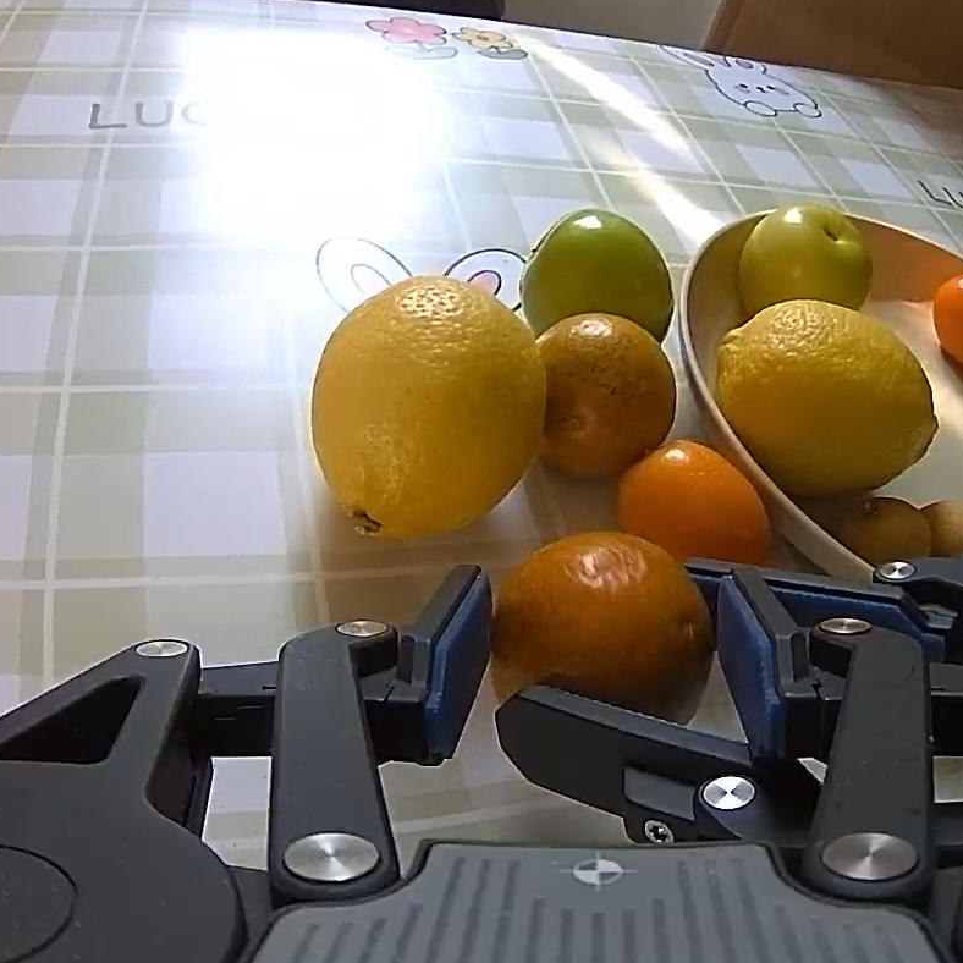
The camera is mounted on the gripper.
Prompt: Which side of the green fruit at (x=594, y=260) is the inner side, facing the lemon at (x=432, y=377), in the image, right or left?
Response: Left.

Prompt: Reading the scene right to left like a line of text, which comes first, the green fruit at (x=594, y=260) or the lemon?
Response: The green fruit.

